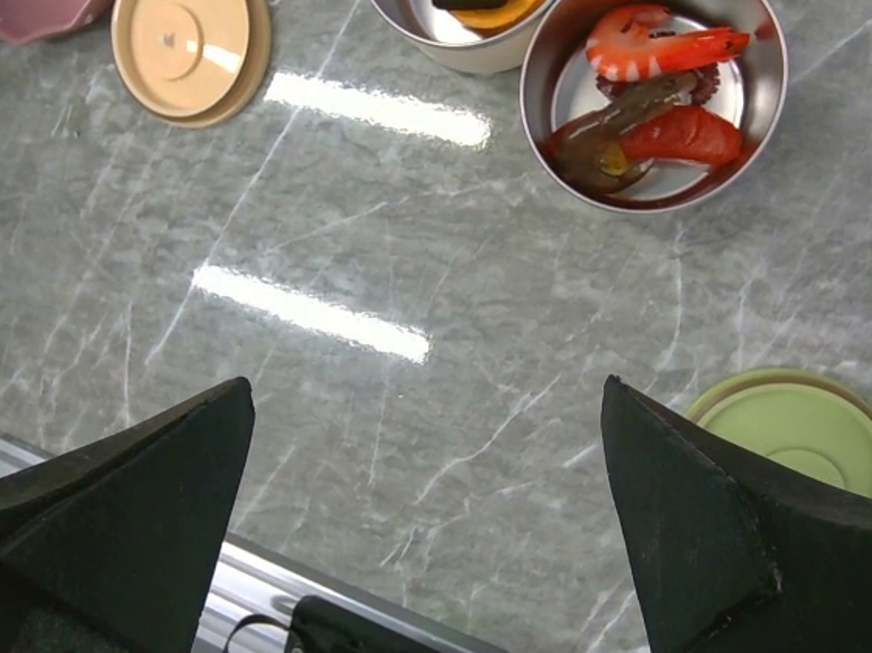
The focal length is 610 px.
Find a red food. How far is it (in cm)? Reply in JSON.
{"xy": [689, 134], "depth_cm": 30.0}
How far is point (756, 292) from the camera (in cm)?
33.2
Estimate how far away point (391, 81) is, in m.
0.37
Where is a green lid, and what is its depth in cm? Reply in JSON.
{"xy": [796, 418], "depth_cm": 32.4}
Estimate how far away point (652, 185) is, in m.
0.33
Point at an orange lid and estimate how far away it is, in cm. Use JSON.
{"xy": [179, 14], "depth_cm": 39.2}
